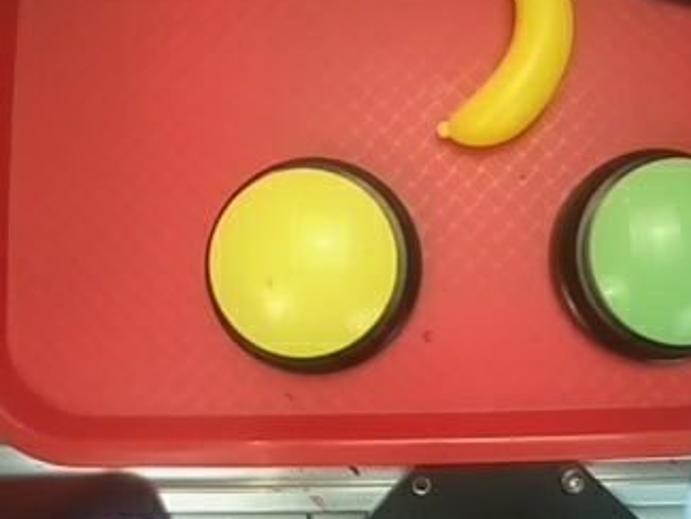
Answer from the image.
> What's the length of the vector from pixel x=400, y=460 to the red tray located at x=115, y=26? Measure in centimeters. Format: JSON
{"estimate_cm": 23}
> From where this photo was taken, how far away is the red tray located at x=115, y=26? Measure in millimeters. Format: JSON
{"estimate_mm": 324}
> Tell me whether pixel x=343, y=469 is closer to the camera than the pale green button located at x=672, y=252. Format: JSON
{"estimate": false}
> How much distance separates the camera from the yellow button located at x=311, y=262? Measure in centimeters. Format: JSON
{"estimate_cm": 27}
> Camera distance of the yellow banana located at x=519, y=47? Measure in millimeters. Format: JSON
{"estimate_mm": 283}
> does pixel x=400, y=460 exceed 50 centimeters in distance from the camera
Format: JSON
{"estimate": false}
